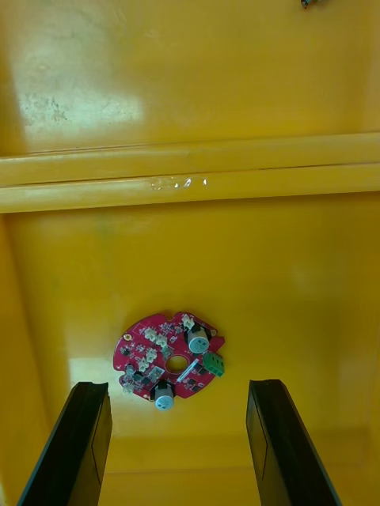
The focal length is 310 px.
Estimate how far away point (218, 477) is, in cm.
29.6
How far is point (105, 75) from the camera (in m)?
0.214
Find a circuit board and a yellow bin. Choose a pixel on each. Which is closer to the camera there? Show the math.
Circuit board: pixel (144, 353), depth ≈ 25.4 cm
Yellow bin: pixel (249, 172), depth ≈ 16.8 cm
Depths: 16.8 < 25.4
Answer: yellow bin
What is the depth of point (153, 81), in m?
0.215
